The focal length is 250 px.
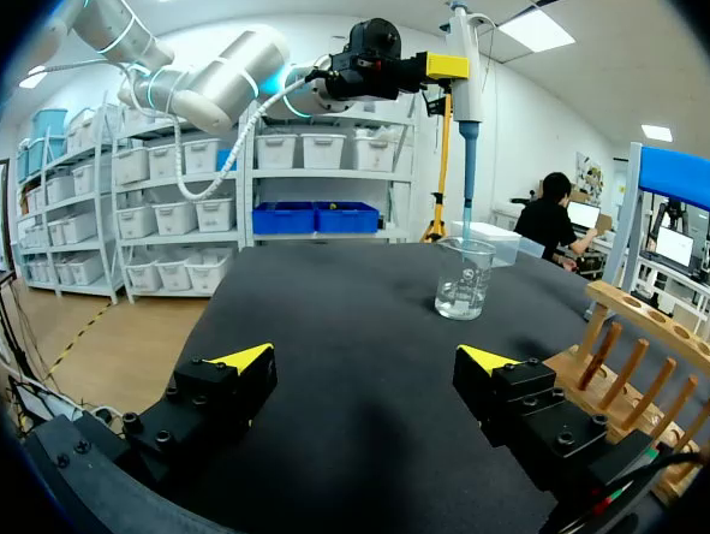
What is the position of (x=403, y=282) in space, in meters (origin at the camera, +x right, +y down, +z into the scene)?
(0.070, 0.022, 0.368)

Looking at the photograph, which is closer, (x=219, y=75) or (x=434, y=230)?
(x=219, y=75)

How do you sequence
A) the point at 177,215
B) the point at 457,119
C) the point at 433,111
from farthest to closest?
the point at 433,111
the point at 177,215
the point at 457,119

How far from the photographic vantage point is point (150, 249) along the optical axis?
1664 millimetres

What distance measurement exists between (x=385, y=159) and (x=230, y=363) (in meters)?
1.726

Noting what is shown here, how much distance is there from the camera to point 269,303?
287 mm

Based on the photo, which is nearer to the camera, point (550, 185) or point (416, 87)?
point (416, 87)

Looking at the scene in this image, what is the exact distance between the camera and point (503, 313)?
0.274 metres

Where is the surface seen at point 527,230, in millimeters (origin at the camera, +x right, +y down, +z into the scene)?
(1057, -219, 1282)

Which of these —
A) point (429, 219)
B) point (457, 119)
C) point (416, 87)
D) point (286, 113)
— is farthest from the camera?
point (429, 219)

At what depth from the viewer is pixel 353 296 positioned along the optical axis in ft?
1.039

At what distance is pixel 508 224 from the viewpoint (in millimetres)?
2096

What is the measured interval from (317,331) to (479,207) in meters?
2.699

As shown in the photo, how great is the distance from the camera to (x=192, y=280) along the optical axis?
156.4cm

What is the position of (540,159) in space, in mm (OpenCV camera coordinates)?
(2406, -1397, 2440)

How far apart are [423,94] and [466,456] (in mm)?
2335

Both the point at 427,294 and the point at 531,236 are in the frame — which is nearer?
the point at 427,294

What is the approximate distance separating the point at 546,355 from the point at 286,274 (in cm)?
35.5

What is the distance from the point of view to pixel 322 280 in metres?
0.362

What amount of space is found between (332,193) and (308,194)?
0.697 ft

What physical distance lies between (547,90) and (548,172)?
4.141 ft

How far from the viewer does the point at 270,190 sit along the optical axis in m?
2.044

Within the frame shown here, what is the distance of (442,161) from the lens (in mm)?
1605
